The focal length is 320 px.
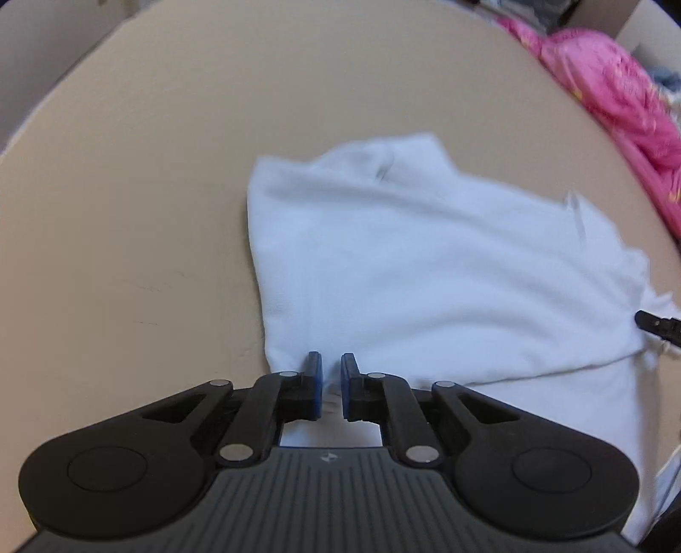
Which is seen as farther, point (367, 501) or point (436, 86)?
point (436, 86)

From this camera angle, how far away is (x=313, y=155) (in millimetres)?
252

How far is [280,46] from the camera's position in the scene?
1.107ft

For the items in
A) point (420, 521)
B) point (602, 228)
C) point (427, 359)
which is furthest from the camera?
point (602, 228)

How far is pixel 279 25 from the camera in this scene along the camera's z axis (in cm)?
37.6

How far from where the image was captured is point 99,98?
236mm

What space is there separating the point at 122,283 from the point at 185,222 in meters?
0.061

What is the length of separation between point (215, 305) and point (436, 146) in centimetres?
23.3

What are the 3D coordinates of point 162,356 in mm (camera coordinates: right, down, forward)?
(-101, 42, 160)

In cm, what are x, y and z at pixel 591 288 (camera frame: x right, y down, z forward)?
(27.3, 0.5, 26.0)

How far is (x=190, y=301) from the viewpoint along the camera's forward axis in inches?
7.01

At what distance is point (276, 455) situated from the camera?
0.061 m

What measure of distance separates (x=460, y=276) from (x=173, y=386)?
19.8 centimetres

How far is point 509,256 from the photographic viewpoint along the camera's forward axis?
237 millimetres

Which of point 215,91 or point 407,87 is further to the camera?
point 407,87

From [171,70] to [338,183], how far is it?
288 mm

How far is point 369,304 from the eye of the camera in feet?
0.604

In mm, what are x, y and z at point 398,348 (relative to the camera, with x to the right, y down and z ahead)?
(35, 38, 180)

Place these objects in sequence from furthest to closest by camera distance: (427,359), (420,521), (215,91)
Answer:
(215,91) → (427,359) → (420,521)

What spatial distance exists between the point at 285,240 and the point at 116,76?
347mm

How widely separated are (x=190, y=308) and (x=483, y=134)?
1.269ft

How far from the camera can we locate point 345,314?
0.179m

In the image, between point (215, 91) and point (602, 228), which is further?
point (602, 228)
